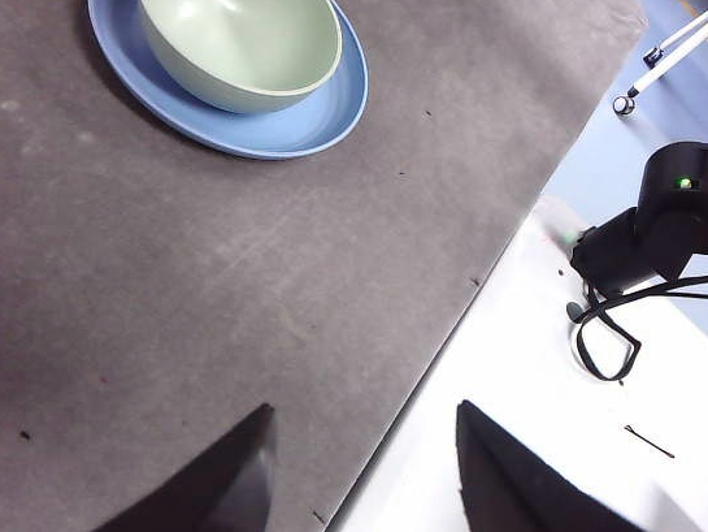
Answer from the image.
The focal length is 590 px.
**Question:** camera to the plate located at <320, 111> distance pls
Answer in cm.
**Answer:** Maybe 45.8 centimetres.

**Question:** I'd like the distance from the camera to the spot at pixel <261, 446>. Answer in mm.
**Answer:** That's 104 millimetres.

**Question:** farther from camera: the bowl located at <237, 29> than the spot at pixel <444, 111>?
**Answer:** nope

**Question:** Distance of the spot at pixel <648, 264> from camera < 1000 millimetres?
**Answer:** yep

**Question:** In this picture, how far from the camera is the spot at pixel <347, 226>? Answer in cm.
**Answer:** Somewhere near 43.4 centimetres.

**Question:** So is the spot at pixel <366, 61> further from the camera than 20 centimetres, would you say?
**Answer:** yep

